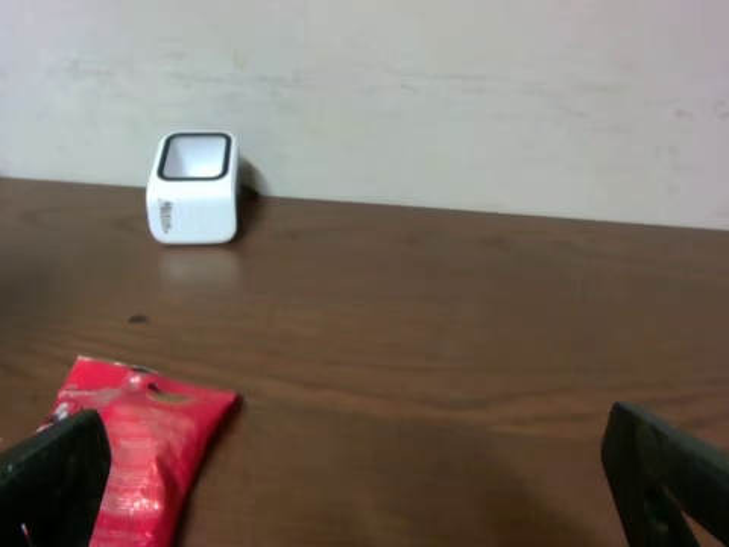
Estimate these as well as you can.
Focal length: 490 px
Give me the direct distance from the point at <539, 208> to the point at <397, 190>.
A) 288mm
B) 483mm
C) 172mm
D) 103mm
C
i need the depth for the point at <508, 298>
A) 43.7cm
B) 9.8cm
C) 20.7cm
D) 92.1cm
A
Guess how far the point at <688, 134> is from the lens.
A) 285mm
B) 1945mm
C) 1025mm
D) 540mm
D
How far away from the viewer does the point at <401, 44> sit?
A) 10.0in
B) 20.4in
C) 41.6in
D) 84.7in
B
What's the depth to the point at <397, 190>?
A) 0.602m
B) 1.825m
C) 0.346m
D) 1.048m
A
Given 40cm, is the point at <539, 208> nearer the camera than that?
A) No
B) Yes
A
